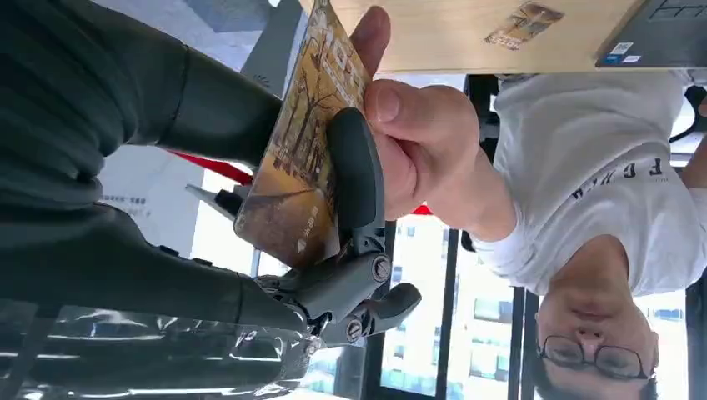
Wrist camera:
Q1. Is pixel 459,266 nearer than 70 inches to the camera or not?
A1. Nope

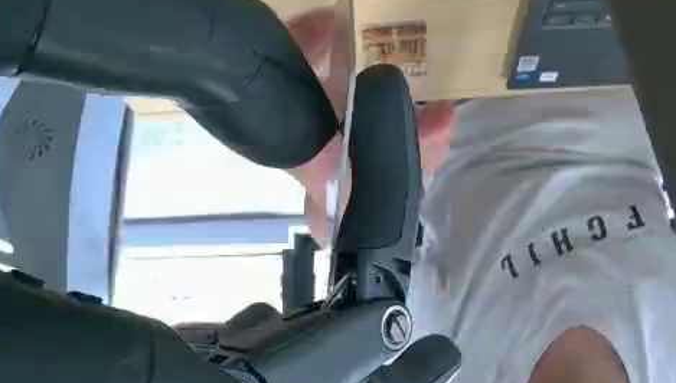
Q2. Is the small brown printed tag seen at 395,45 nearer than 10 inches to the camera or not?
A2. Nope

